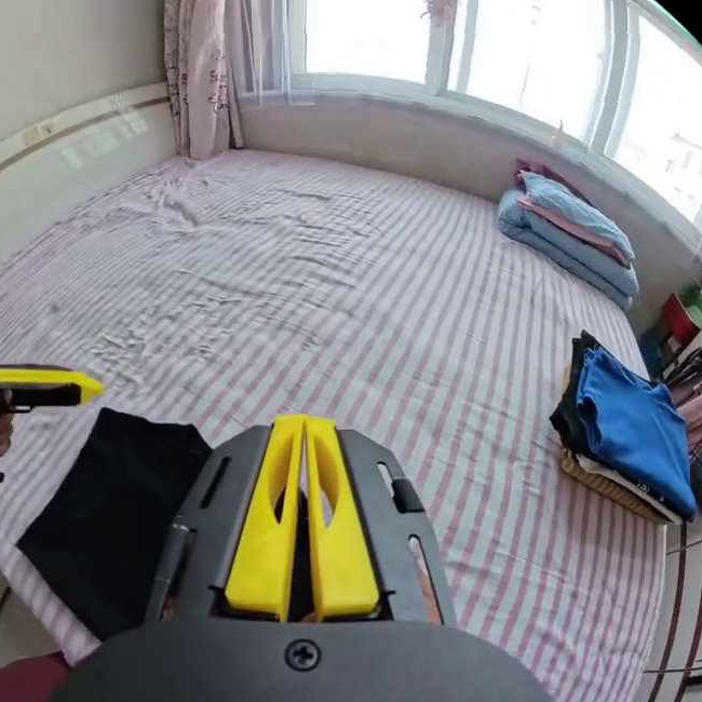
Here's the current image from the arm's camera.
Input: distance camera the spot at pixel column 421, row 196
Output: About 52.5 inches.
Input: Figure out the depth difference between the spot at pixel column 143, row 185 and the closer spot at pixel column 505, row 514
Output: About 35.3 inches.
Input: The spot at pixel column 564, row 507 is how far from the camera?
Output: About 17.5 inches.
